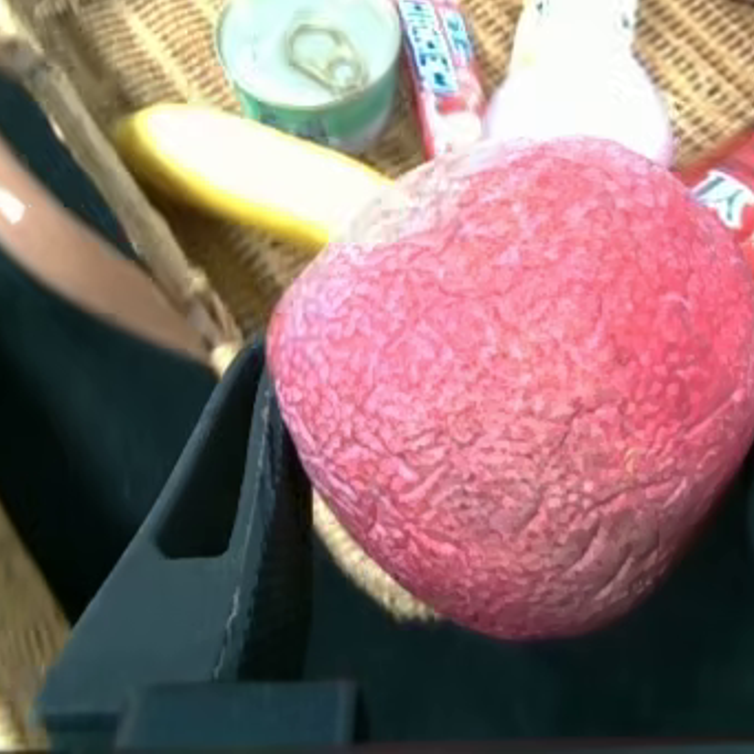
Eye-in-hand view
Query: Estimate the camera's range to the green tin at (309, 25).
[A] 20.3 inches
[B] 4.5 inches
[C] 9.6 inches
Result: C
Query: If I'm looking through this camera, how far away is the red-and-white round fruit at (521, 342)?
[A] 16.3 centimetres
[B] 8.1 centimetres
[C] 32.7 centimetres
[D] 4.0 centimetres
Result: B
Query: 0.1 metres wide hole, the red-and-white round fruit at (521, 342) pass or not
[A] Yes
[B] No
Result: A
